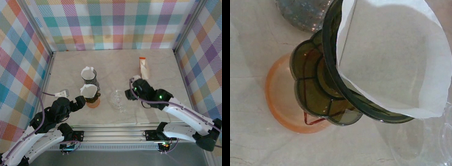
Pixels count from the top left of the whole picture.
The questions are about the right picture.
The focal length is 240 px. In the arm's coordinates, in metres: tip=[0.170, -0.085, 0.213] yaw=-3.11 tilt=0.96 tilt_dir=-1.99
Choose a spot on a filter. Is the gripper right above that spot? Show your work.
Filter: pixel (395, 51)
Where the gripper would land: (236, 153)
Offset right in the image ≈ 0.094 m
Offset up in the image ≈ 0.082 m
Image right, in the arm's axes = (cos(yaw), sin(yaw)) = (cos(-3.11), sin(-3.11)) = (-1.000, -0.032)
Image up, in the arm's axes = (-sin(yaw), cos(yaw)) = (0.032, -1.000)
Move = offset right × image right + offset up × image up = 0.094 × (-1.000, -0.032) + 0.082 × (0.032, -1.000) = (-0.091, -0.085) m
New position = tip + move = (0.170, -0.085) + (-0.091, -0.085) = (0.079, -0.170) m
Length of the move = √((-0.091)² + (-0.085)²) = 0.125 m
Lined up (within 0.02 m)? 0.125 ≥ 0.02, so no
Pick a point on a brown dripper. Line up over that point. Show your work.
Brown dripper: pixel (319, 85)
Where the gripper would land: (236, 153)
Offset right in the image ≈ 0.049 m
Offset up in the image ≈ 0.058 m
Image right, in the arm's axes = (cos(yaw), sin(yaw)) = (cos(-3.11), sin(-3.11)) = (-1.000, -0.032)
Image up, in the arm's axes = (-sin(yaw), cos(yaw)) = (0.032, -1.000)
Move = offset right × image right + offset up × image up = 0.049 × (-1.000, -0.032) + 0.058 × (0.032, -1.000) = (-0.047, -0.060) m
New position = tip + move = (0.170, -0.085) + (-0.047, -0.060) = (0.123, -0.145) m
Length of the move = √((-0.047)² + (-0.060)²) = 0.076 m
Lined up to begin with (within 0.02 m)? 0.076 ≥ 0.02, so no
